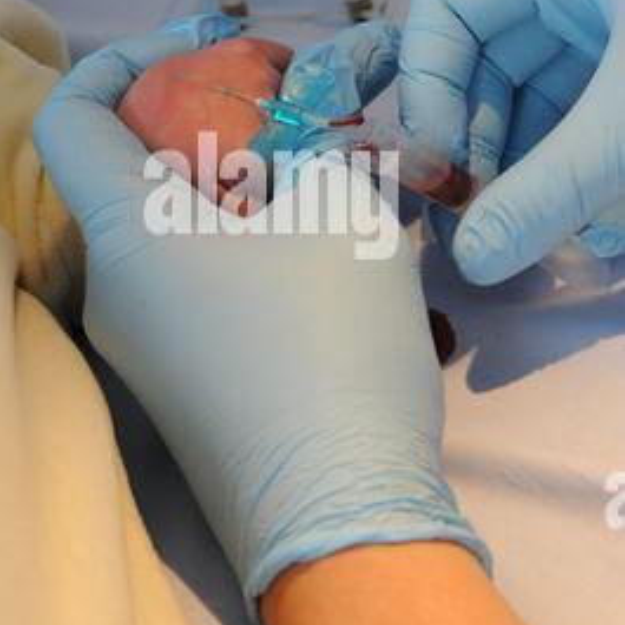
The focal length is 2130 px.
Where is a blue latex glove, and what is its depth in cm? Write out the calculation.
Position in the image: (258, 347)
Endpoints: (64, 79), (484, 555)
Apparent size = √((484 - 64)² + (555 - 79)²) = 635 px
Real size ≈ 16.8 cm
Distance = focal length · real size / apparent size = 2130 · 16.8 / 635 = 56.4 cm
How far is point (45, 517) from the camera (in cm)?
54.2
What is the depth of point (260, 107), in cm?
62.5
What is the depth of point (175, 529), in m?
0.583
